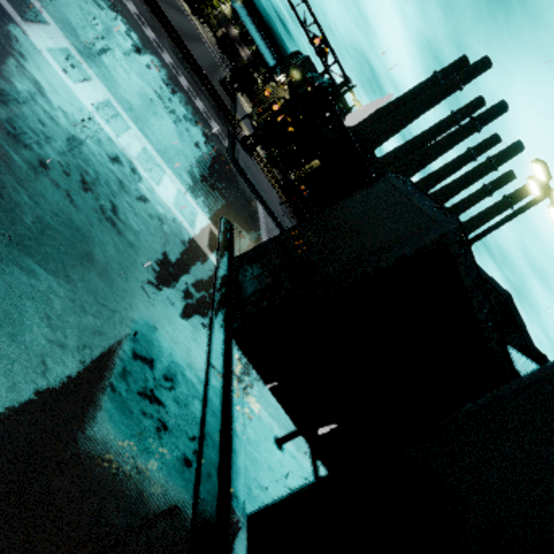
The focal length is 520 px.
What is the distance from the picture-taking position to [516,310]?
60.3 metres

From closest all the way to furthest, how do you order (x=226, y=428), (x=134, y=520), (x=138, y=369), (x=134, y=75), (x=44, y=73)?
(x=134, y=520), (x=138, y=369), (x=226, y=428), (x=44, y=73), (x=134, y=75)

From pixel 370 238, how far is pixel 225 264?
9.13 meters

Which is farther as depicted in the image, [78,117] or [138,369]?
[78,117]

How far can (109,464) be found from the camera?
5.77m

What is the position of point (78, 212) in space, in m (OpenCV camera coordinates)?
(-3.12, -0.98, 9.04)

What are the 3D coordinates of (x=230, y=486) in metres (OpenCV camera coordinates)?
(-0.62, 2.93, 7.08)

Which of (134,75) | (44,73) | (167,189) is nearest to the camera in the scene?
(44,73)

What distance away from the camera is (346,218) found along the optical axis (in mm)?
7242

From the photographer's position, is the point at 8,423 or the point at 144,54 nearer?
the point at 8,423

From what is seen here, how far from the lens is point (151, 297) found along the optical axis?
30.9 ft

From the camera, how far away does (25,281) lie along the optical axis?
661cm

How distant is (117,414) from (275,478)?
10.8 feet

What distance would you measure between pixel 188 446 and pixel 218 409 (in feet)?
4.82

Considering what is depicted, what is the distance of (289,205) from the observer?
44.6 m

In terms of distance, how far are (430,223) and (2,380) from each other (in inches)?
183

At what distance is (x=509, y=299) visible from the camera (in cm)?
5967

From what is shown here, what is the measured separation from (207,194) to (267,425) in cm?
1103

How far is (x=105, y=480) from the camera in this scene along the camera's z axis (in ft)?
18.3

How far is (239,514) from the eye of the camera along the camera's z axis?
6804 millimetres

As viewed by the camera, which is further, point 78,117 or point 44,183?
point 78,117

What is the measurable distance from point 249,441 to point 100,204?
16.6ft

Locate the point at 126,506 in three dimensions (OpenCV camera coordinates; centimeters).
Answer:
(-157, 246, 558)
